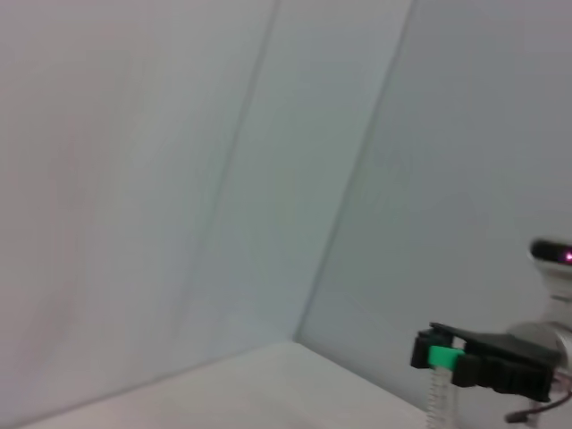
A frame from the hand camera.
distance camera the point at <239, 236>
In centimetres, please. The point at <239, 236> sits 69.4 centimetres from the camera.
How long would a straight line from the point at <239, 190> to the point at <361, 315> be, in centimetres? The distance separating the point at <239, 190> and the point at <361, 315> is roughly 40.8 centimetres.
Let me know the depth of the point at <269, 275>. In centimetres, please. The z-distance from the camera to the point at <269, 275> is 79.9 centimetres.
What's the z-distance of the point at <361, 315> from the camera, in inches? Along the camera's viewing axis, the point at <361, 315> is 37.7 inches out.
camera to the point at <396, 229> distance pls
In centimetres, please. Seen from the camera, the point at <396, 229> lies at a depth of 93.9 centimetres.
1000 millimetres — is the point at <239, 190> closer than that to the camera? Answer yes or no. yes
